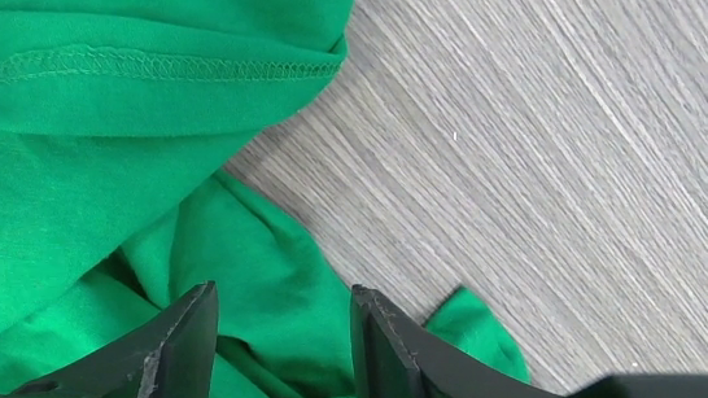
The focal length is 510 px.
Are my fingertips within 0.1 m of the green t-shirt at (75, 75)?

Yes.

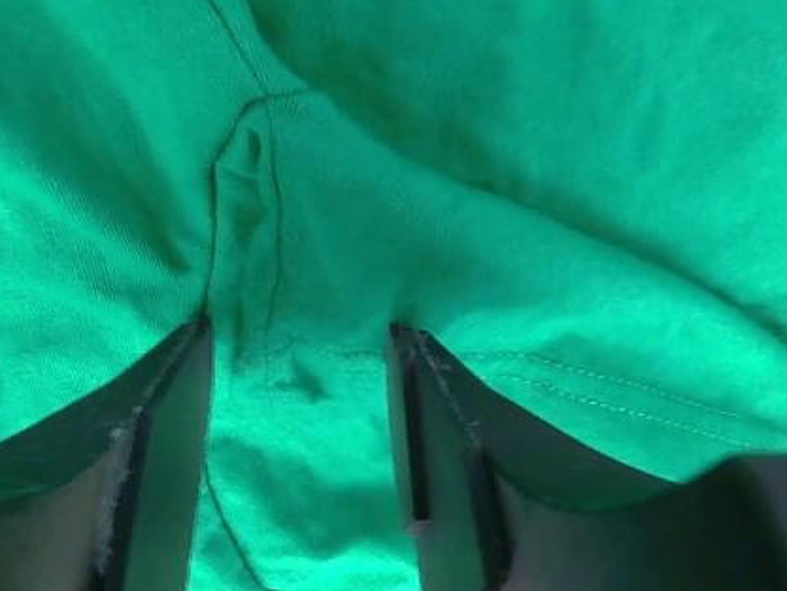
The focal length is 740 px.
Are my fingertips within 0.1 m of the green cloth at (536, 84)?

Yes.

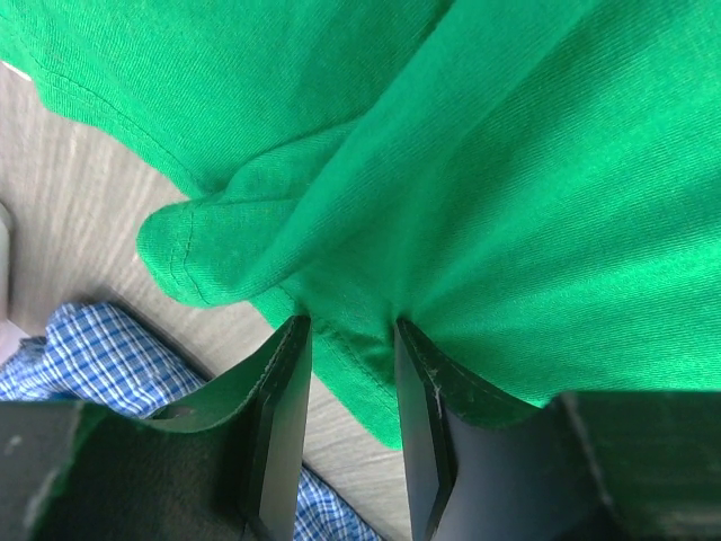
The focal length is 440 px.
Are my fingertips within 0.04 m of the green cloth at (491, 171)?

No.

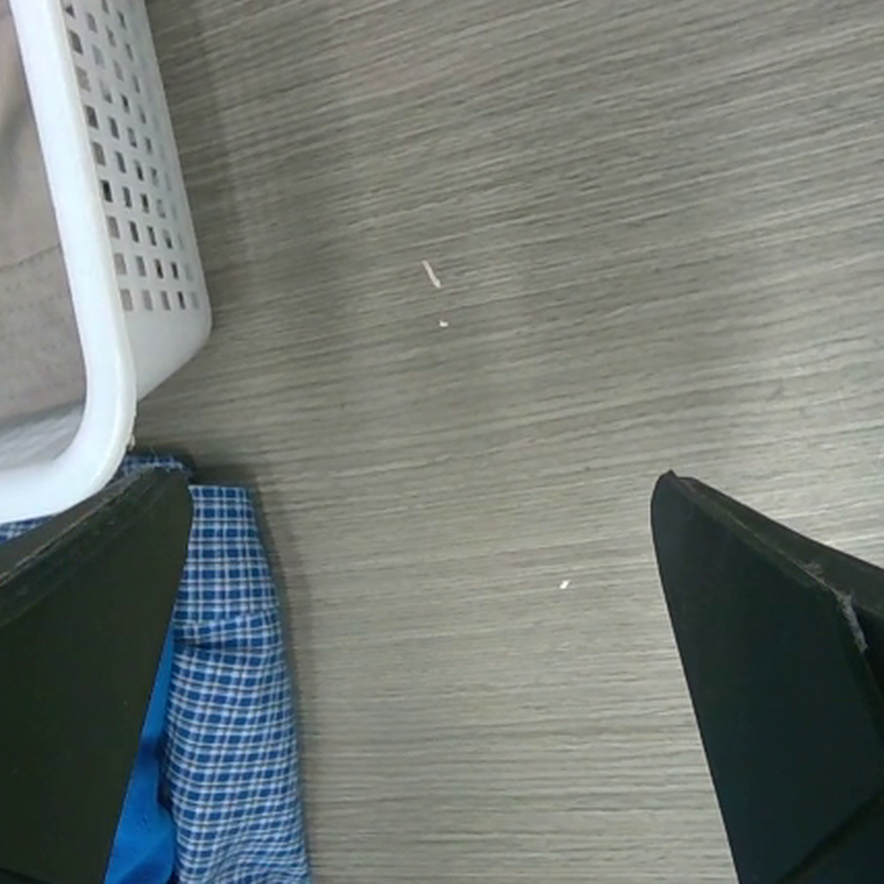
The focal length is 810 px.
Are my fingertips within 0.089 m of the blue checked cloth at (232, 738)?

No.

